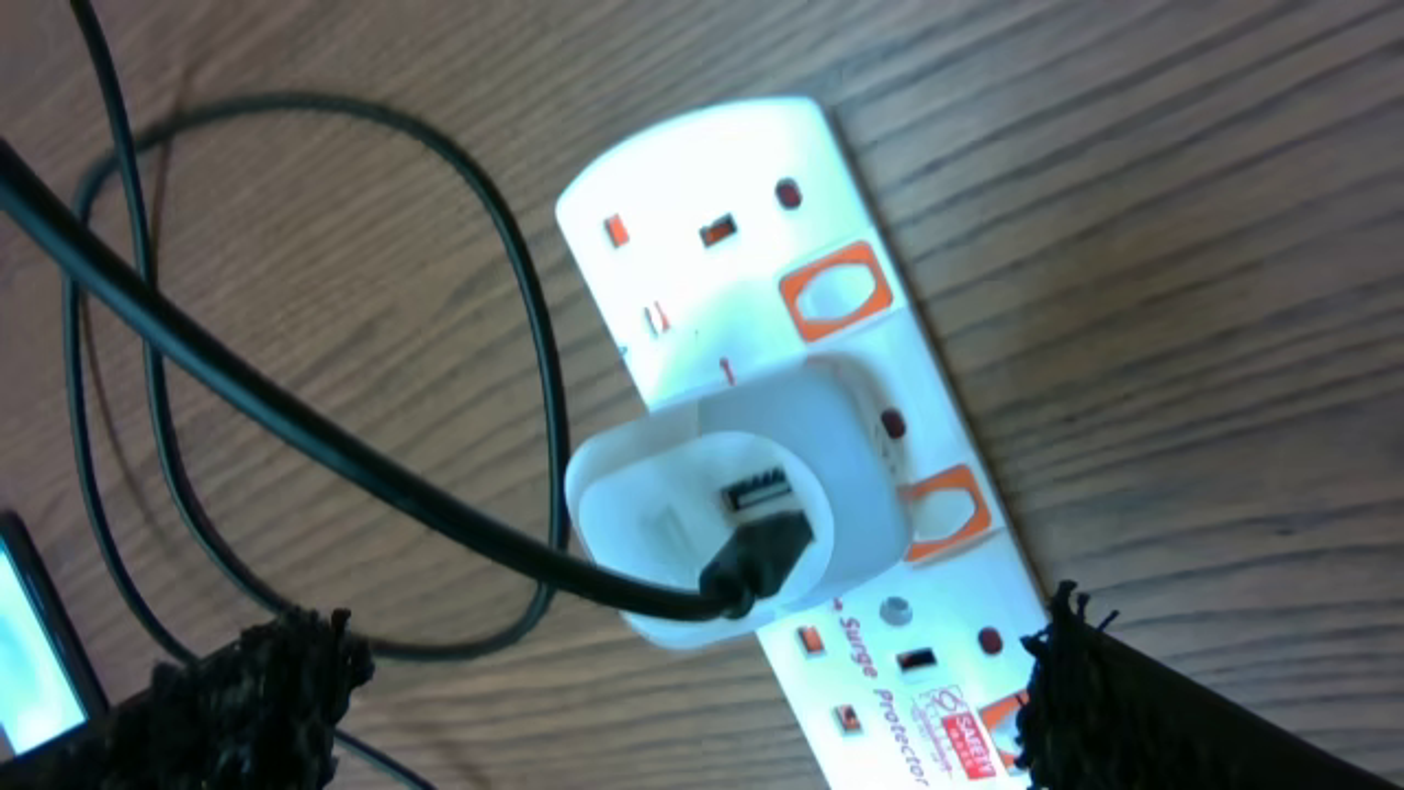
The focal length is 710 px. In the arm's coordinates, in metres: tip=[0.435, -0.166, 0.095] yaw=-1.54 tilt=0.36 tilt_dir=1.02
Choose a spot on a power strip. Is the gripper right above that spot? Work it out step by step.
Power strip: at (718, 229)
Where the gripper would land: (727, 592)
Error right in the picture ≈ -0.019 m
Error up in the picture ≈ 0.055 m
Picture right, in the arm's axes = (cos(yaw), sin(yaw)) = (cos(-1.54), sin(-1.54)) = (0.031, -1.000)
Picture up, in the arm's axes = (-sin(yaw), cos(yaw)) = (1.000, 0.031)
Move = error right · picture right + error up · picture up = -0.019 · (0.031, -1.000) + 0.055 · (1.000, 0.031) = (0.054, 0.021) m
Target = tip + move = (0.435, -0.166) + (0.054, 0.021) = (0.489, -0.145) m
Length of the move = √(0.054² + 0.021²) = 0.058 m
Lined up (within 0.02 m)? 0.058 ≥ 0.02, so no
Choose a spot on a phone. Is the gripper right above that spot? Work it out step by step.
Phone: at (51, 690)
Where the gripper would land: (727, 592)
Error right in the picture ≈ -0.337 m
Error up in the picture ≈ -0.153 m
Picture right, in the arm's axes = (cos(yaw), sin(yaw)) = (cos(-1.54), sin(-1.54)) = (0.031, -1.000)
Picture up, in the arm's axes = (-sin(yaw), cos(yaw)) = (1.000, 0.031)
Move = error right · picture right + error up · picture up = -0.337 · (0.031, -1.000) + (-0.153) · (1.000, 0.031) = (-0.163, 0.332) m
Target = tip + move = (0.435, -0.166) + (-0.163, 0.332) = (0.272, 0.166) m
Length of the move = √((-0.163)² + 0.332²) = 0.370 m
Lined up (within 0.02 m)? 0.370 ≥ 0.02, so no
